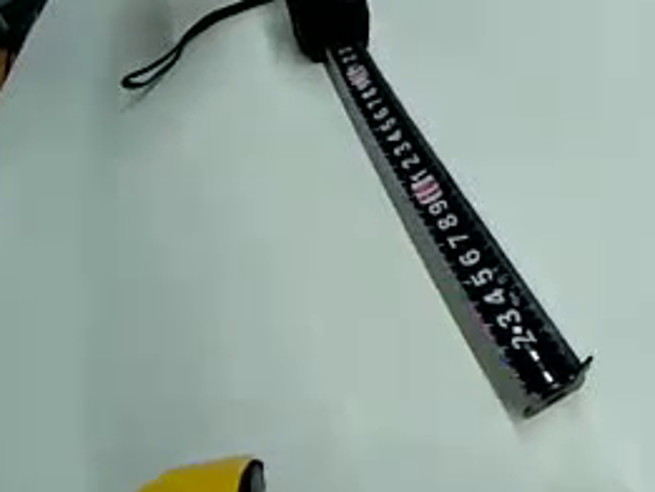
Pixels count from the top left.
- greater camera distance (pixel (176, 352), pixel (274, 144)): pixel (274, 144)
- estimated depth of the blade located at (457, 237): 20 centimeters
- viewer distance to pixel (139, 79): 36 centimeters
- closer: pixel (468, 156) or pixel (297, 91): pixel (468, 156)
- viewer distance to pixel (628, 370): 16 centimeters
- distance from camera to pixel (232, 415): 19 centimeters
